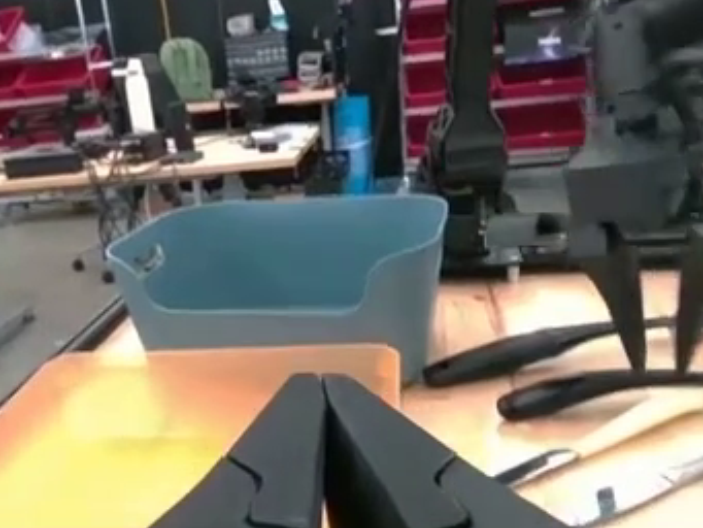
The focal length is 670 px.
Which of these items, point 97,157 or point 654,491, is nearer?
point 654,491

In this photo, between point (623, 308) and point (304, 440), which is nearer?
point (304, 440)

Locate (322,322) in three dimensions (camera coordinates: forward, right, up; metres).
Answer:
(0.499, -0.023, -0.044)

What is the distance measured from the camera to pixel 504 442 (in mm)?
465

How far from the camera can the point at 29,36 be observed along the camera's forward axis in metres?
4.281

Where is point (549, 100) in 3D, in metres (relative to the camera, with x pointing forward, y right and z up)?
(4.059, 1.114, 0.936)

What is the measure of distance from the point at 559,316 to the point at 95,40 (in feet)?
14.694

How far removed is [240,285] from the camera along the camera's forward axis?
67.1cm

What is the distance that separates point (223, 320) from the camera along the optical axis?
20.03 inches

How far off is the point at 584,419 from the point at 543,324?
16.2 centimetres

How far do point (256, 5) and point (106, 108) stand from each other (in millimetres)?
1657

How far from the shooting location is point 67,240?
438.8cm

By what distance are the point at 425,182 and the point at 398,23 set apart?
365.2cm

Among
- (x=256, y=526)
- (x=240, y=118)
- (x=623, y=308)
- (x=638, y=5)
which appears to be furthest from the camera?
(x=240, y=118)

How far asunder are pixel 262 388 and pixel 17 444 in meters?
0.172

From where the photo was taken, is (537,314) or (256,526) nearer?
(256,526)

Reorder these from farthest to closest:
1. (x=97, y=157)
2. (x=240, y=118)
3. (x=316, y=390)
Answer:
(x=240, y=118)
(x=97, y=157)
(x=316, y=390)

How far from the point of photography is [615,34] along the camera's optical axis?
0.383 meters

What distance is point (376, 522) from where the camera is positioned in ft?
0.229

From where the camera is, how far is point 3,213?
15.836 feet

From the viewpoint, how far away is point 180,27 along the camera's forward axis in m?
4.372

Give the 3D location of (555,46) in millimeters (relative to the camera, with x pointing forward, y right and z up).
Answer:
(3976, 1123, 1216)

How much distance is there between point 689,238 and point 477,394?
198mm
